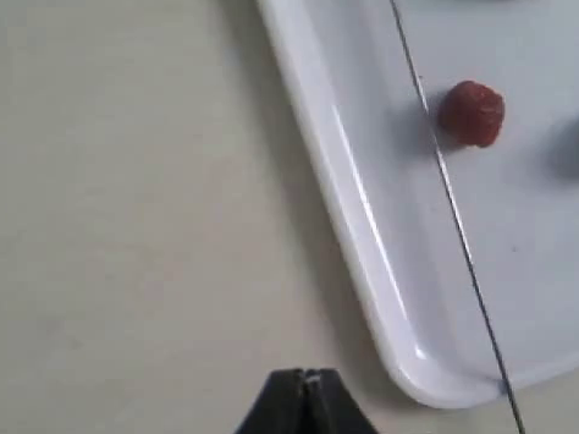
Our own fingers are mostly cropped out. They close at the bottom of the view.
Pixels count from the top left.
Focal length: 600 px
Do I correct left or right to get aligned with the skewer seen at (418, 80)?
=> right
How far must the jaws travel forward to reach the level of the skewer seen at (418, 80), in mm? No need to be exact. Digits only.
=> 152
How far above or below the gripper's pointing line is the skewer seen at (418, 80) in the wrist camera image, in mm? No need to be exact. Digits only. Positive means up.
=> +52
